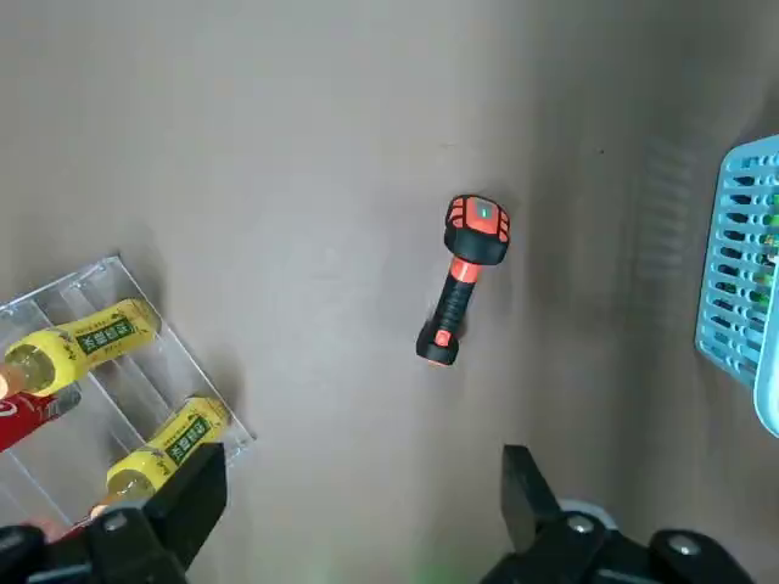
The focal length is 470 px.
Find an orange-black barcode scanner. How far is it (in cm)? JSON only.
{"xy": [477, 222], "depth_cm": 50.9}
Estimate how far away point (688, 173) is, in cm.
55.0
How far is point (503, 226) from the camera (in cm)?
52.8
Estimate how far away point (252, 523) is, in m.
0.682
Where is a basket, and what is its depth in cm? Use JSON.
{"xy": [737, 329], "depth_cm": 50.9}
